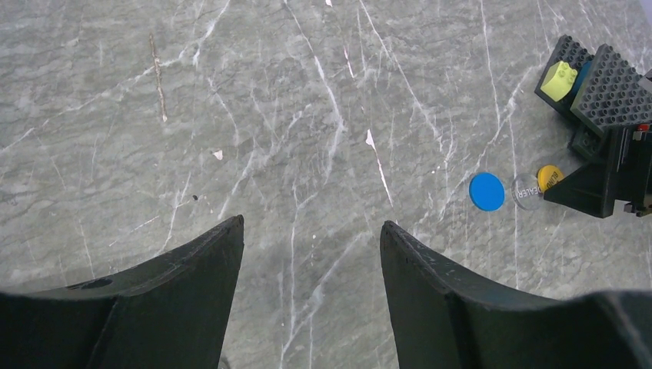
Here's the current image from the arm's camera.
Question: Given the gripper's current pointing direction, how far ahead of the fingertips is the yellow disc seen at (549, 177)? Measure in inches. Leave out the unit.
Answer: 8.6

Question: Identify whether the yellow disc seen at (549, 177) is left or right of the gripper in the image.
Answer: right

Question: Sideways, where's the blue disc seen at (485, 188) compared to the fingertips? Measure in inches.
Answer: 8.3 to the right

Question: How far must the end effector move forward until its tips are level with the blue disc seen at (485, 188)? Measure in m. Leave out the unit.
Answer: 0.190

